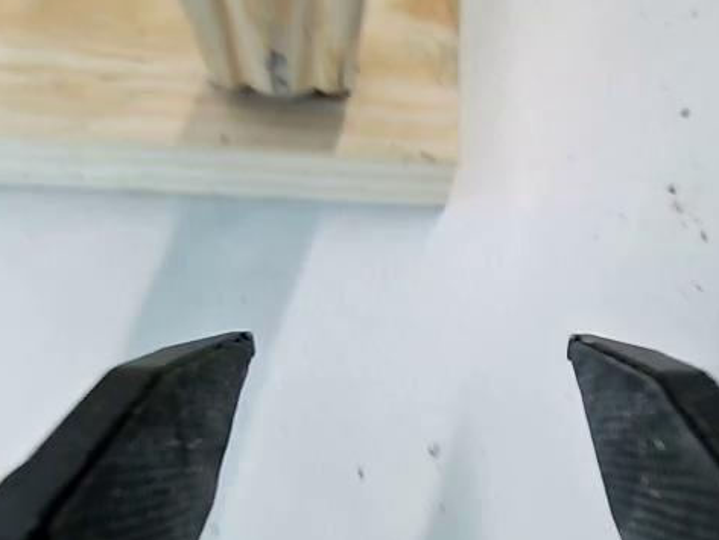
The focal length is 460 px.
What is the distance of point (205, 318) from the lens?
0.140m

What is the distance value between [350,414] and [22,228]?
4.50 inches

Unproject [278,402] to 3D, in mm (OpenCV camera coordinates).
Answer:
(-23, 38, 132)

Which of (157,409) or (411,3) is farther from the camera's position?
(411,3)

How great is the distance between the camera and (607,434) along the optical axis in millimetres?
78

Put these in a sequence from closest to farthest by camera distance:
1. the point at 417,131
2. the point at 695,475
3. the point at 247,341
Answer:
the point at 695,475, the point at 247,341, the point at 417,131

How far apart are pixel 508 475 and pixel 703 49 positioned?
0.541 ft

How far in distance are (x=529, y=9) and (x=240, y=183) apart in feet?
0.395

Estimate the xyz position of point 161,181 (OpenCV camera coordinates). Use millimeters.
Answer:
(-59, -26, 148)

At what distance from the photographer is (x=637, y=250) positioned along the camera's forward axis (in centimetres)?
14.1

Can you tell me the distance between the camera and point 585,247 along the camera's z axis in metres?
0.142

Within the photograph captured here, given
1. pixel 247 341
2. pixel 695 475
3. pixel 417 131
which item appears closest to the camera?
pixel 695 475

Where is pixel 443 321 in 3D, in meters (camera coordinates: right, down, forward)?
(0.025, 0.016, 0.136)

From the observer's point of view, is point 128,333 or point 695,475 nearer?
point 695,475

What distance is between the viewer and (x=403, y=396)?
0.130 m

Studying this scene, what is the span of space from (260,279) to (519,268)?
80 millimetres

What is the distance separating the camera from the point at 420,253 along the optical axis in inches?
5.64

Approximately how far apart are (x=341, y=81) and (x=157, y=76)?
55 mm

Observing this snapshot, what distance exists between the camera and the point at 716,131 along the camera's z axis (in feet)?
0.501

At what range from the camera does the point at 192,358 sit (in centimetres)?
7.9

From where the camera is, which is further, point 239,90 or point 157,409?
point 239,90

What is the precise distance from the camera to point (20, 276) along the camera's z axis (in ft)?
0.481

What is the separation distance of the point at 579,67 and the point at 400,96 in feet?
0.243
